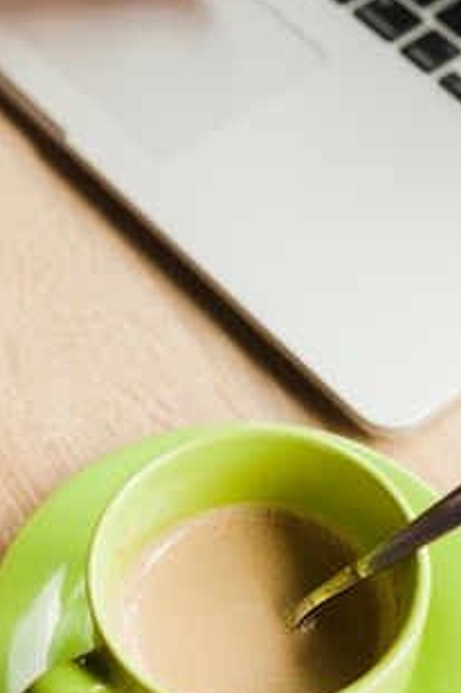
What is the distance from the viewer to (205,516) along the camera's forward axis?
62 centimetres

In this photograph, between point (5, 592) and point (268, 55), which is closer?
point (5, 592)

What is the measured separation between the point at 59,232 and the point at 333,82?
0.17 m

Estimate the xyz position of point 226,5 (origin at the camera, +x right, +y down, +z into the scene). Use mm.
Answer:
(-2, -190, 873)

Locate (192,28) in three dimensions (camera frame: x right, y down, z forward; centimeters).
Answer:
(-2, -18, 86)

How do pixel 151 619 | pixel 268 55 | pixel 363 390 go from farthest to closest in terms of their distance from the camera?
1. pixel 268 55
2. pixel 363 390
3. pixel 151 619

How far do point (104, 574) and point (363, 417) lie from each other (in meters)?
0.18

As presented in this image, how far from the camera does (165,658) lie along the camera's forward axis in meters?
0.58

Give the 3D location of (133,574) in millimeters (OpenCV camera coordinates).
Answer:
(-37, 86, 597)

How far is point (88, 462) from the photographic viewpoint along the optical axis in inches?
28.3

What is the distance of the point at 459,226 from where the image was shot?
778 mm

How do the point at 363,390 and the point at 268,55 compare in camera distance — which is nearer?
the point at 363,390

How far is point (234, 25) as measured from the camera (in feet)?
2.83

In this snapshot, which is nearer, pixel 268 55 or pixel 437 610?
pixel 437 610

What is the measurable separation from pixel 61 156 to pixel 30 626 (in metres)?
0.29

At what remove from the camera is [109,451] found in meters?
0.72

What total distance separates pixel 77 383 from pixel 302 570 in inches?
7.3

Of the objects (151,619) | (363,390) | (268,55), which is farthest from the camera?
(268,55)

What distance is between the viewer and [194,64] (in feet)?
2.77

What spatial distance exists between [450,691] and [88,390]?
228mm

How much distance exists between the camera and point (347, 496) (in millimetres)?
598

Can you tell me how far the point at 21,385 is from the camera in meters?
0.74

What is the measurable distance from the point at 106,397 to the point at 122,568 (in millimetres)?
163
